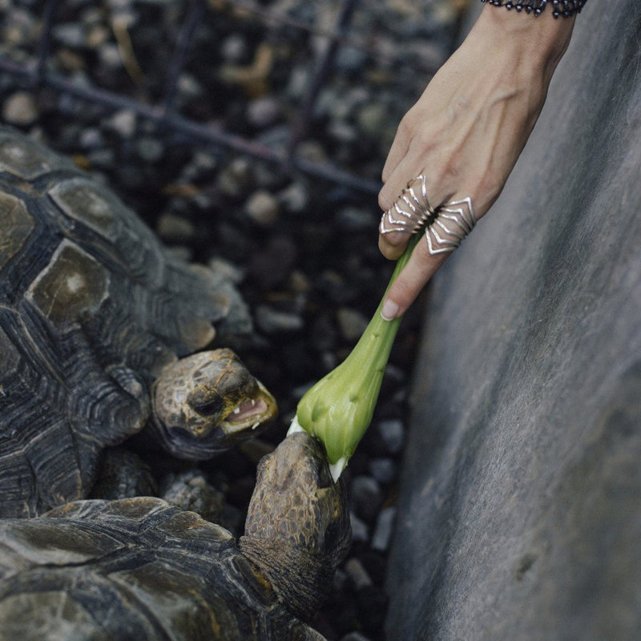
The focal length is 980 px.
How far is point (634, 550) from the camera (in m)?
0.371
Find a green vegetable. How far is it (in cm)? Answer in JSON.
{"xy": [350, 388], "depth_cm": 58.8}
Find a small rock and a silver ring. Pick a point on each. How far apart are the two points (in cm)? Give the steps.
Small rock: pixel (384, 529), depth ≈ 70.0 cm
Silver ring: pixel (429, 218), depth ≈ 53.6 cm
Offset in the image plane ≈ 20.5 cm
Depth offset = 70.0 − 53.6 = 16.4 cm
Distance = √(offset in the image plane² + depth offset²) = √(20.5² + 16.4²) = 26.3 cm
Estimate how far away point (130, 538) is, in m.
0.518
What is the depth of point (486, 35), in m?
0.516
